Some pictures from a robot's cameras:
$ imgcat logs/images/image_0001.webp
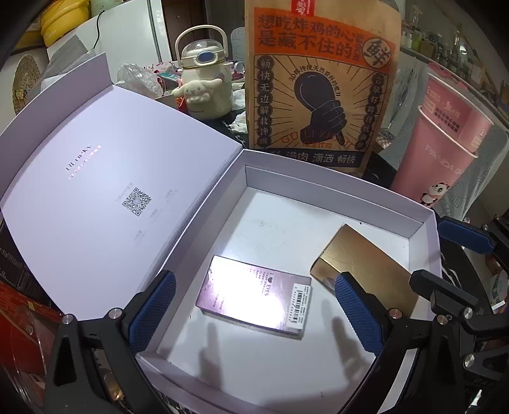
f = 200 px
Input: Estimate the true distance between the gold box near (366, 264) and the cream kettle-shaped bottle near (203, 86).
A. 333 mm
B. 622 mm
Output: A
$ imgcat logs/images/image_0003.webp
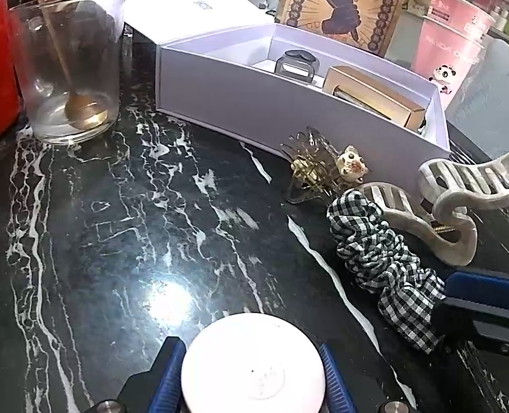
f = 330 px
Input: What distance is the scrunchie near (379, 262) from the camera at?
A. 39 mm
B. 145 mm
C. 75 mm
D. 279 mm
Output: B
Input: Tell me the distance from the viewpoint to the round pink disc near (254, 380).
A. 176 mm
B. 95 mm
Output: B
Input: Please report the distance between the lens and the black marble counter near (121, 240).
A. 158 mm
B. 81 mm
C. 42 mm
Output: A
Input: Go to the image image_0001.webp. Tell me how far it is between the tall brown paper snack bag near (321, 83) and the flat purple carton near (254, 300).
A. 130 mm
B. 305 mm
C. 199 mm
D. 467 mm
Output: C
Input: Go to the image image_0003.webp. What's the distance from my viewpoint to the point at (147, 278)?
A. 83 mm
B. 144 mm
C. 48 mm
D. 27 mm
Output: B
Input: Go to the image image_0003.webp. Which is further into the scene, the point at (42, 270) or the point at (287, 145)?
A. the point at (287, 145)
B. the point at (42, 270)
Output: A
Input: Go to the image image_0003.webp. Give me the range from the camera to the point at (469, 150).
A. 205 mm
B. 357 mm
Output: B
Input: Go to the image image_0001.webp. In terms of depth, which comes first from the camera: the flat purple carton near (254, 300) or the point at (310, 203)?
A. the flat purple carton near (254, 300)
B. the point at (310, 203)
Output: A
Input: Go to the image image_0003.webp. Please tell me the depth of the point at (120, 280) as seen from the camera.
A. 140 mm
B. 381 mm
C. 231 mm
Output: A
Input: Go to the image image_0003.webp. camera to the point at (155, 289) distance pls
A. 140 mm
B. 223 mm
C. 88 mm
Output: A
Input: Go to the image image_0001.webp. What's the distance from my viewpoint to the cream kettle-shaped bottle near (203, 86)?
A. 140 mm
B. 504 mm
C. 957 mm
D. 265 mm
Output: D
